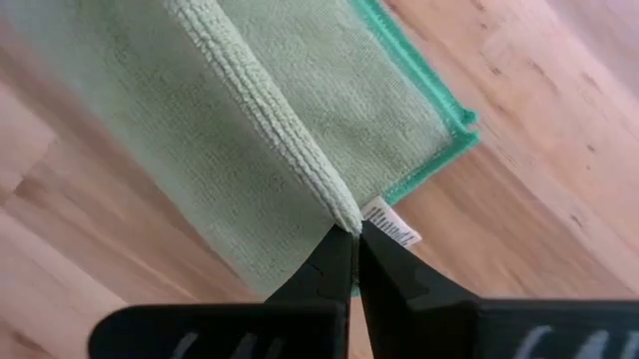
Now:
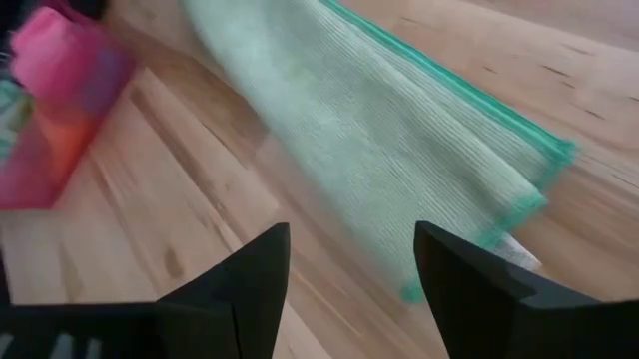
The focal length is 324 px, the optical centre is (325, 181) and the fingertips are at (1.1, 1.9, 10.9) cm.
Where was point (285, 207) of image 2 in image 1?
[69, 140]
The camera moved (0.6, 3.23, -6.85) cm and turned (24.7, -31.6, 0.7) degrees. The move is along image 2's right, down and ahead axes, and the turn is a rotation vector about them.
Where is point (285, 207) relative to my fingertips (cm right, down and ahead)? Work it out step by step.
In image 1: (69, 140)
Lens distortion: small
With the camera's turn undone = (69, 140) rotated by (-24.7, 31.6, -0.7) degrees = (285, 282)
Parallax in y = 282 - 207 = 75 px
Pixels from centre = 282 - 181 = 101 px
Depth = (focal length · move down - pixels from centre · move ahead) / parallax = (324 · 3.23 - 101 · (-6.85)) / 75 = (1046.52 - (-691.85)) / 75 = 1738.37 / 75 = 23.2 cm
Right of the camera = (x - centre x) · depth / focal length = (285 - 325) · 23.2 / 324 = -2.9 cm
Down from the camera = (y - centre y) · depth / focal length = (207 - 181) · 23.2 / 324 = 1.9 cm
Offset = (right, down, depth) - fingertips = (-2.9, 1.9, 23.2) - (1.1, 1.9, 10.9) = (-4.0, 0.0, 12.3) cm
Between the fingers? no
